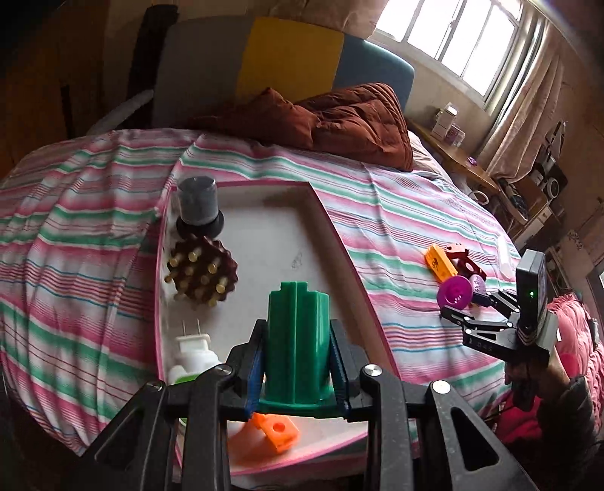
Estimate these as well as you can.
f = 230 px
Prompt: How far would I have to move to get from the point at x=471, y=171 to the point at x=170, y=82 in a straight line? In centimeters, please. Leave out the unit.
Response: 141

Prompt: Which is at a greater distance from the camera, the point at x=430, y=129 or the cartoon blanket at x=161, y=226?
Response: Not in frame

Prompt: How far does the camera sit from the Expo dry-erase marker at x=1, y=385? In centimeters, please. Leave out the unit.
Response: Expo dry-erase marker not found

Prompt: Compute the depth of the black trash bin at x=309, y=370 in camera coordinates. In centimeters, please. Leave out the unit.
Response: Not in frame

